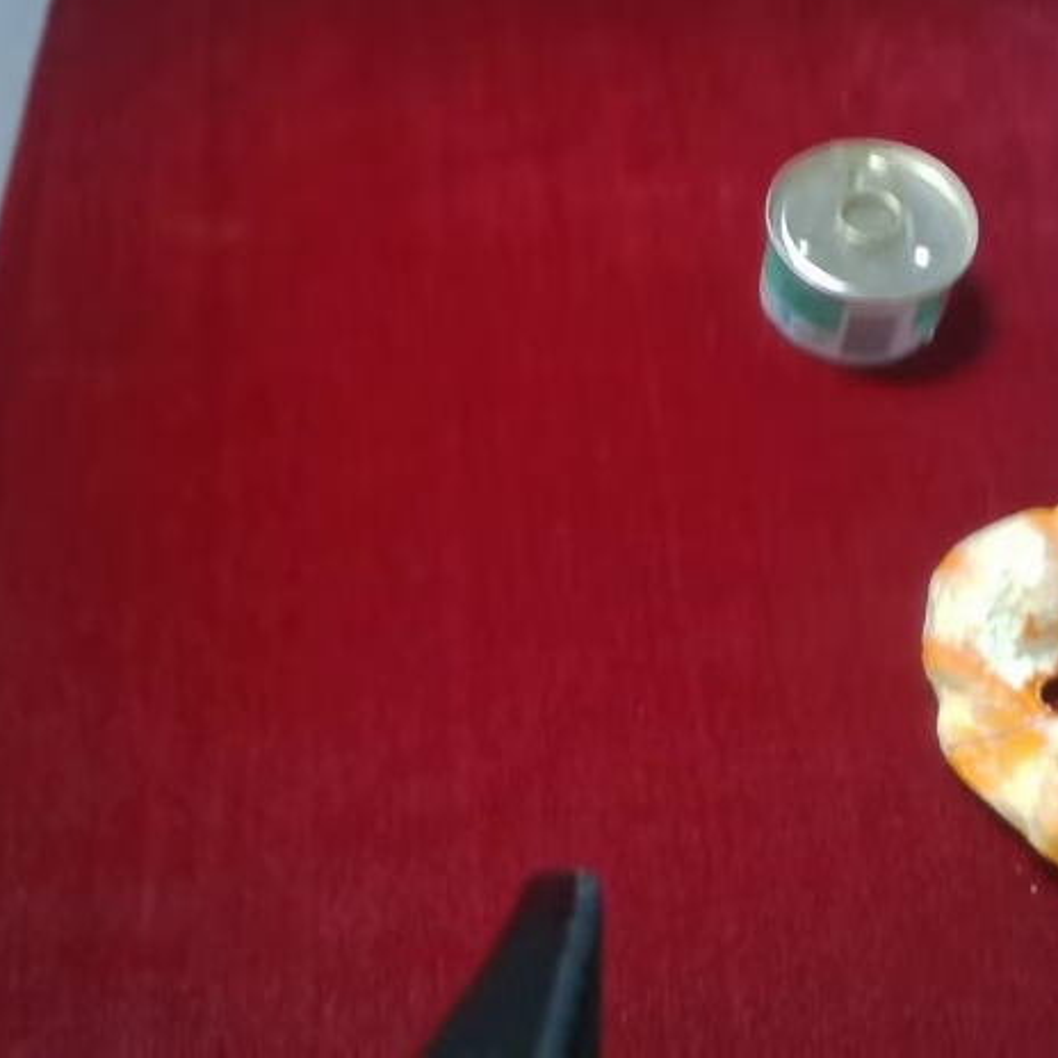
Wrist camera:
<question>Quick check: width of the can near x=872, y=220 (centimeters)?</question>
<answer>6.0 centimeters</answer>
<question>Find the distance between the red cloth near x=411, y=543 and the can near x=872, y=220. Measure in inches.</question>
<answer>6.7 inches</answer>
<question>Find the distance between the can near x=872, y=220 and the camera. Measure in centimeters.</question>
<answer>42.6 centimeters</answer>
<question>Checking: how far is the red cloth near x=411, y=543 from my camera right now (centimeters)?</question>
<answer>40.0 centimeters</answer>
